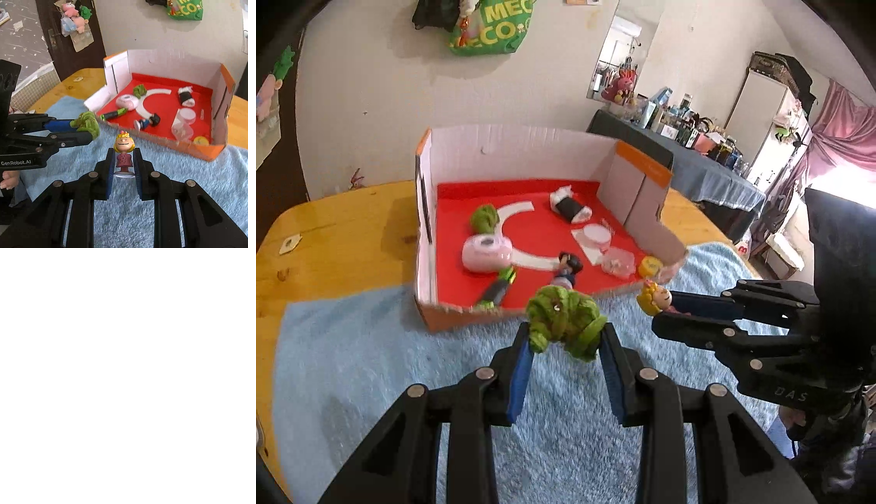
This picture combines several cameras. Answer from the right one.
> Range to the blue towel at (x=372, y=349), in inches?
Estimated at 5.7 in.
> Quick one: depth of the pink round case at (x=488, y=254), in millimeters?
I'd estimate 217 mm.
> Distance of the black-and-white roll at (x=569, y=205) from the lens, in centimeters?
It's roughly 32.7 cm from the lens.
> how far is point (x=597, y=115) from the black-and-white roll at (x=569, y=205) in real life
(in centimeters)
Around 119.2 cm.
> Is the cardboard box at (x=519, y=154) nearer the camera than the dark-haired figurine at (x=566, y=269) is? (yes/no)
no
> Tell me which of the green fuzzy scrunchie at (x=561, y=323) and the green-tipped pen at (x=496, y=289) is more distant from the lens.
The green-tipped pen is deeper.
